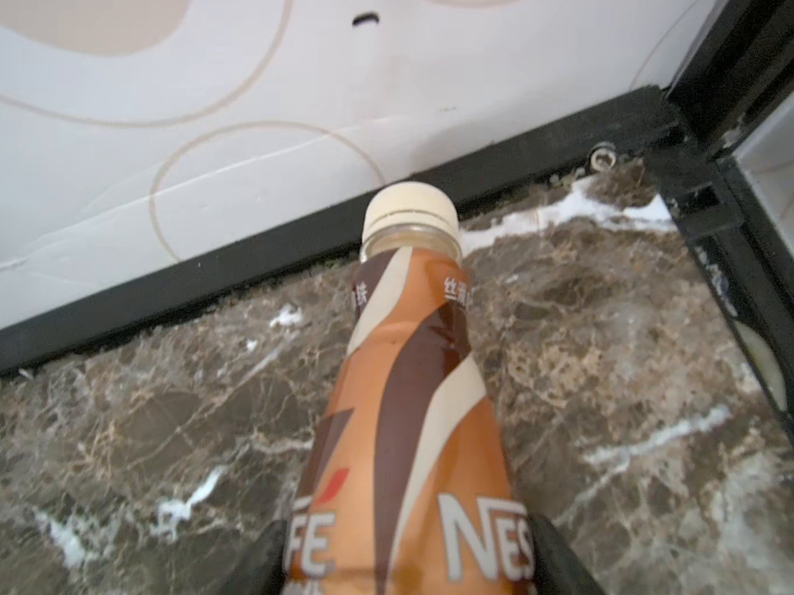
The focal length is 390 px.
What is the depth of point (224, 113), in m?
0.131
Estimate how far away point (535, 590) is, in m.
0.070
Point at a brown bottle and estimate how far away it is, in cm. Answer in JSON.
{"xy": [400, 524], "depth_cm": 6.4}
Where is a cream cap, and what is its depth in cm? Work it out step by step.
Pixel: (407, 203)
Edge pixels: (365, 212), (456, 213)
Apparent span = sqrt((456 - 365)^2 + (213 - 212)^2) = 91 px
True span: about 2.7 cm
Distance = focal length * true span / apparent span = 390 * 2.7 / 91 = 11.6 cm
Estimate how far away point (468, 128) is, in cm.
16.7
